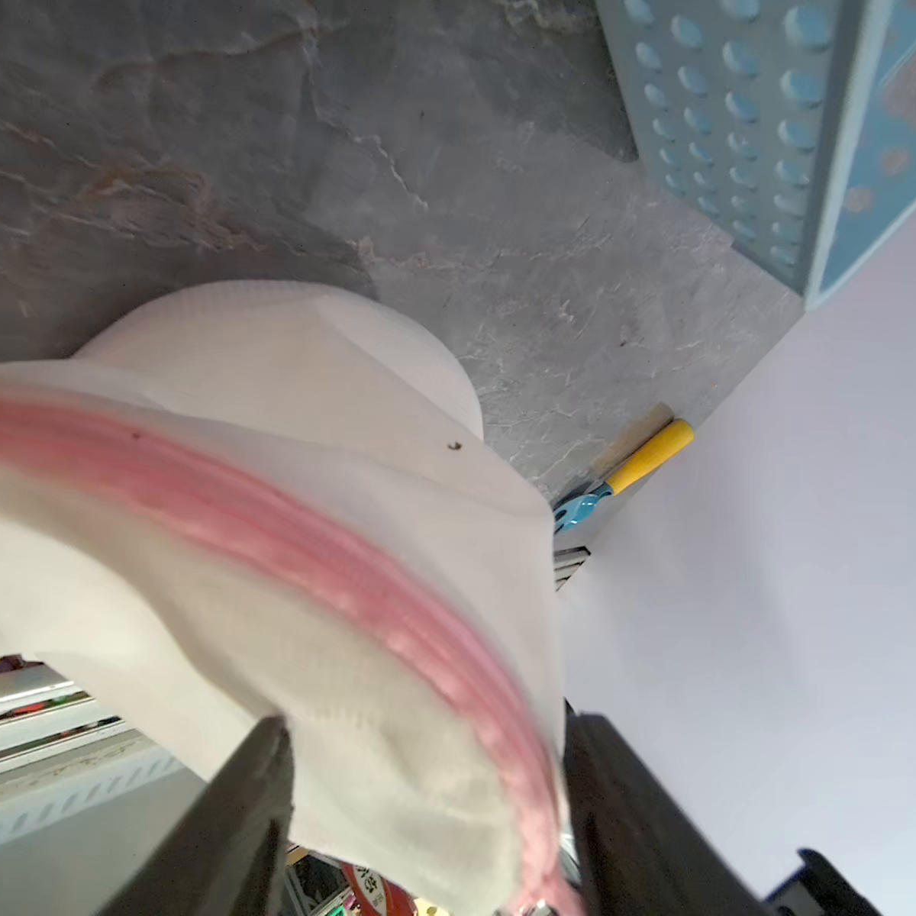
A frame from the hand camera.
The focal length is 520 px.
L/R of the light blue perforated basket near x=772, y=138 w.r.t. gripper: right
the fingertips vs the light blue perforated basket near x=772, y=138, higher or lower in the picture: lower
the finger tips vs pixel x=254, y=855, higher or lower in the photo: higher
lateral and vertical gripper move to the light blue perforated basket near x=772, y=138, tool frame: right by 8.6 cm and up by 9.5 cm
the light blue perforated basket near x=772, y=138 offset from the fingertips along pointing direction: 8.4 cm
